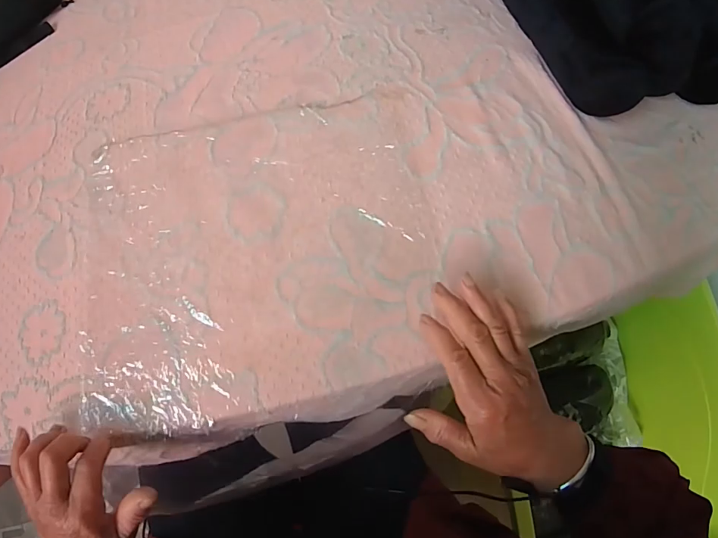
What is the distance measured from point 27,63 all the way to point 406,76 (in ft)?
1.598

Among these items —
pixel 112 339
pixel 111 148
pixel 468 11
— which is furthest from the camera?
pixel 468 11

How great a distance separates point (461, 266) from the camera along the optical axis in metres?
0.396

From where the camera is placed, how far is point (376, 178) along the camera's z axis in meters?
0.420

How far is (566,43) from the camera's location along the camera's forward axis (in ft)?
1.415

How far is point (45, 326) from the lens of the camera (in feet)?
1.100

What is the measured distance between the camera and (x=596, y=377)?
904mm

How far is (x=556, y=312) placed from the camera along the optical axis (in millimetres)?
388

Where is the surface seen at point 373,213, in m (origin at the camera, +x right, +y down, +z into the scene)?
(0.013, -0.048, 0.404)

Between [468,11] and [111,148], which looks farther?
[468,11]

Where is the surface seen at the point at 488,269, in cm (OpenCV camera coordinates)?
(11.5, 0.2, 39.9)

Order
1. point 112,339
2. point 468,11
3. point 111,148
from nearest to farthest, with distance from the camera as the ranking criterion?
point 112,339, point 111,148, point 468,11

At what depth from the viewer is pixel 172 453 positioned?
1.392 ft

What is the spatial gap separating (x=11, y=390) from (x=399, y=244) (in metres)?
0.362

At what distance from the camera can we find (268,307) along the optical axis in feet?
1.194

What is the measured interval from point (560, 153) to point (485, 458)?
1.029 feet

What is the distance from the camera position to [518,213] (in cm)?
41.9

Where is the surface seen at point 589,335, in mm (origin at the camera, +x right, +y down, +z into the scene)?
(507, 143, 911)

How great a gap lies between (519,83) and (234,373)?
434mm

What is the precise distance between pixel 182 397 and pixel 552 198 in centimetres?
37.8

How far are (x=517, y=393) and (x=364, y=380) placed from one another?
0.119 m

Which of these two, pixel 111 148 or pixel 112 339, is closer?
pixel 112 339
